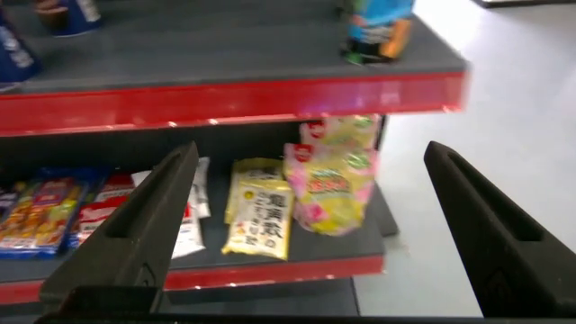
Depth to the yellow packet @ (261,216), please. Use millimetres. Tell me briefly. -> In camera coordinates, the yellow packet @ (261,216) has a depth of 660 mm.
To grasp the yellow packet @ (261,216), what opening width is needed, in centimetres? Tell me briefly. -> The estimated width of the yellow packet @ (261,216) is 12 cm.
